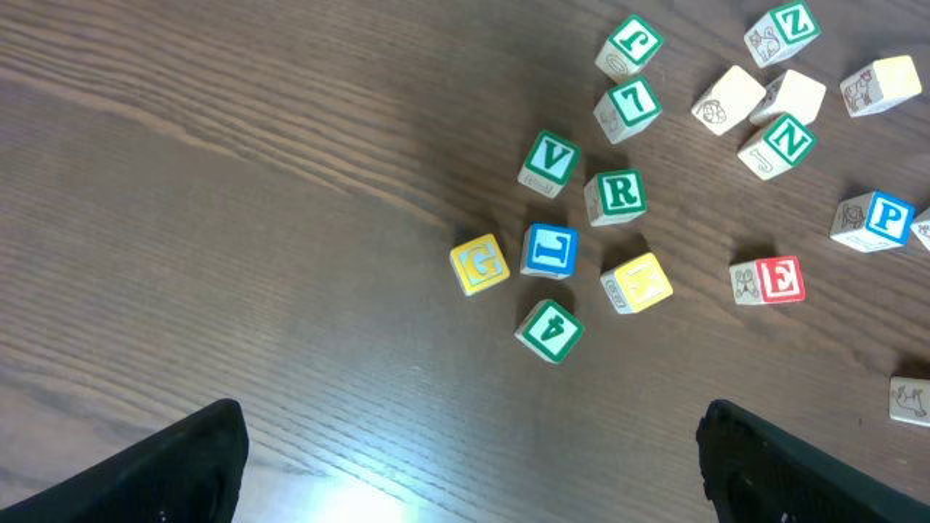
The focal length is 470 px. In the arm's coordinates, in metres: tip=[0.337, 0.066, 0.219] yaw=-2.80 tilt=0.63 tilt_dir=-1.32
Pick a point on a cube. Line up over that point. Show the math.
Cube: pixel (869, 230)
Where the gripper would land: (443, 369)
Error right in the picture ≈ 0.286 m
Error up in the picture ≈ 0.095 m
Picture right, in the arm's axes = (cos(yaw), sin(yaw)) = (cos(-2.80), sin(-2.80)) = (-0.942, -0.335)
Picture up, in the arm's axes = (-sin(yaw), cos(yaw)) = (0.335, -0.942)
Move = error right × picture right + error up × picture up = 0.286 × (-0.942, -0.335) + 0.095 × (0.335, -0.942) = (-0.238, -0.185) m
Goal = tip + move = (0.337, 0.066) + (-0.238, -0.185) = (0.099, -0.119) m
Distance to move = √((-0.238)² + (-0.185)²) = 0.301 m
Lined up before moving (within 0.02 m)? 0.301 ≥ 0.02, so no
